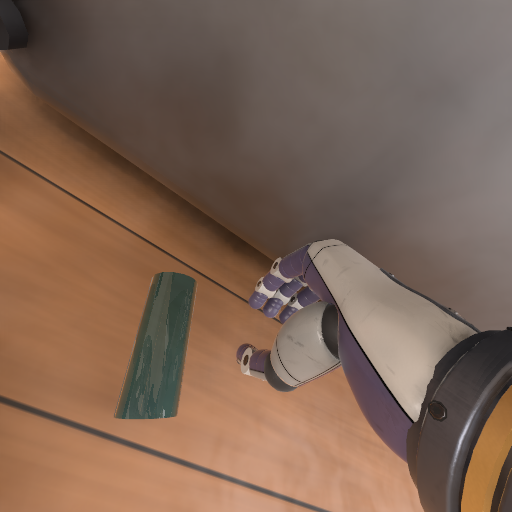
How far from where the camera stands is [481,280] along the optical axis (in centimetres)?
18.0

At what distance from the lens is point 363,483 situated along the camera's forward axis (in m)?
0.213

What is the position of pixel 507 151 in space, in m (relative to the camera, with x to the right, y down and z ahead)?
(0.133, -0.055, 0.118)

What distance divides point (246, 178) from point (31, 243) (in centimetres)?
16.1

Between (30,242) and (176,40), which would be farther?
(30,242)

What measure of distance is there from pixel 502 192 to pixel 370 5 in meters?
0.125

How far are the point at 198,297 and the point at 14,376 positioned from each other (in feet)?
0.394

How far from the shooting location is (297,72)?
4.68 inches

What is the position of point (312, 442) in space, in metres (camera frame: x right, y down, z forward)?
(0.052, 0.171, 0.204)

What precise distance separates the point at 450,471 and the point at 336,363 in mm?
47

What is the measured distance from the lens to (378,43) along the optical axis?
4.06 inches

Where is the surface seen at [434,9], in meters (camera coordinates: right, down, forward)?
(0.074, -0.102, 0.092)

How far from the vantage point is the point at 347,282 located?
95 millimetres

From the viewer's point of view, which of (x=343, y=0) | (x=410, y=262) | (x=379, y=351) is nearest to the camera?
(x=379, y=351)

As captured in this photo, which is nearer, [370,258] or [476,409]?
[476,409]

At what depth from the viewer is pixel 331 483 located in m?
0.196

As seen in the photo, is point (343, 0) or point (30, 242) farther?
point (30, 242)

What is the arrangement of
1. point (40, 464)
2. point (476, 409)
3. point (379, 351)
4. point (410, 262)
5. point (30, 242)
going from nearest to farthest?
point (476, 409) → point (379, 351) → point (40, 464) → point (30, 242) → point (410, 262)

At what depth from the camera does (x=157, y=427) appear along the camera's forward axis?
0.150m

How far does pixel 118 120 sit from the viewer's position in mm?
169

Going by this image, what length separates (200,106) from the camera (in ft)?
0.476

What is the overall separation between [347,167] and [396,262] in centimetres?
9.9

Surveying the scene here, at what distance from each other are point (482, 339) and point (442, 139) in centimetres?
11.5
